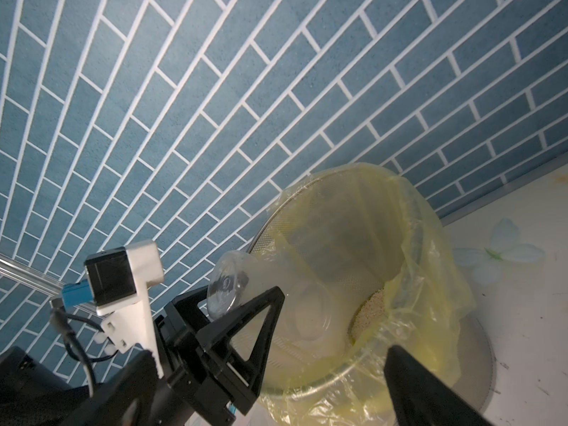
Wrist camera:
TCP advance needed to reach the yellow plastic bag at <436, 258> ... 0.076m
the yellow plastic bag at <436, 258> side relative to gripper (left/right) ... right
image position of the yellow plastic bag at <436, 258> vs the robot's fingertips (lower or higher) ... higher
